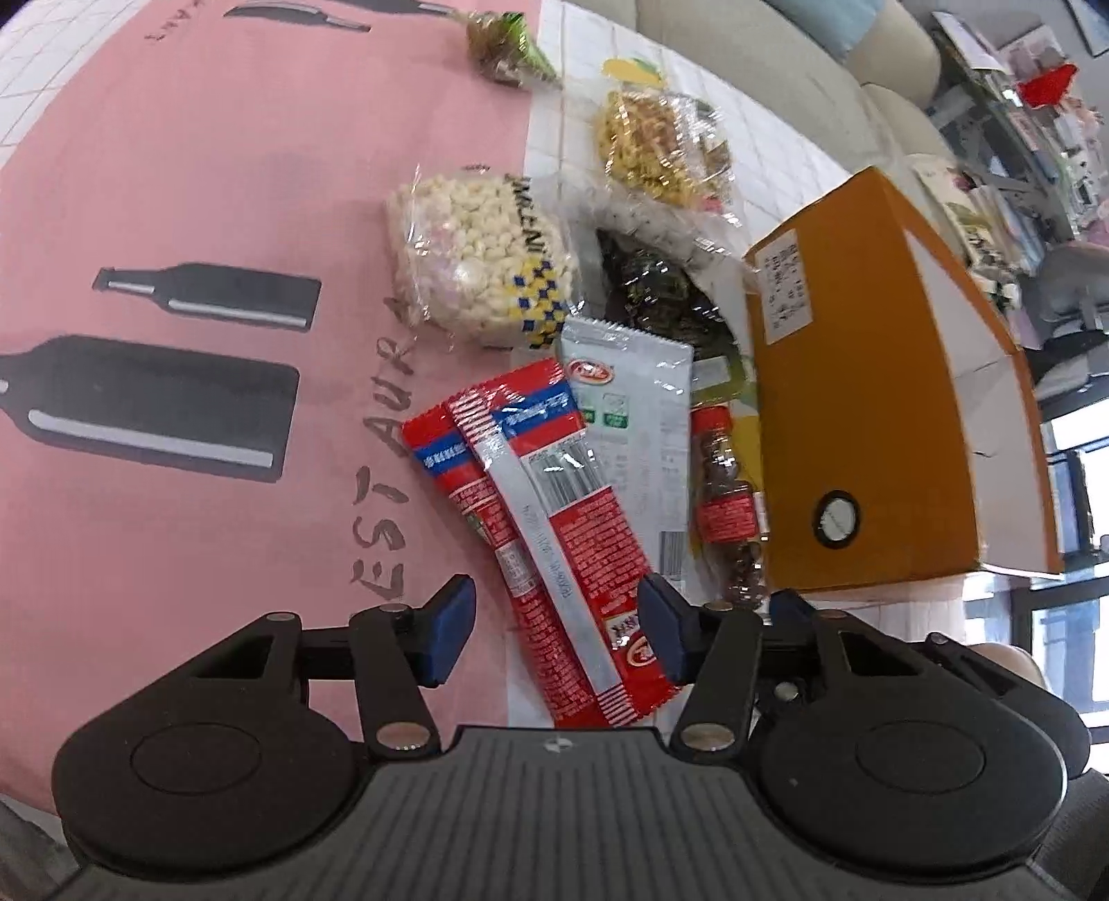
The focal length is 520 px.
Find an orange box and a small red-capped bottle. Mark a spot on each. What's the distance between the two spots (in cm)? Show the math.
Orange box: pixel (872, 414), depth ≈ 20.2 cm
Small red-capped bottle: pixel (727, 500), depth ≈ 21.4 cm
Difference in the image plane ≈ 8.0 cm
Depth difference = 21.4 - 20.2 = 1.2 cm
Distance = √(difference in the image plane² + depth difference²) = √(8.0² + 1.2²) = 8.1 cm
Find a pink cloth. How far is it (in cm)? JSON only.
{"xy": [172, 172], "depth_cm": 15.5}
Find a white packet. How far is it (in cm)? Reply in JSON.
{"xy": [638, 414], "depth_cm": 20.4}
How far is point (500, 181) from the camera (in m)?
0.203
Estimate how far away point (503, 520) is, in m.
0.169
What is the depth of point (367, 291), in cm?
18.8
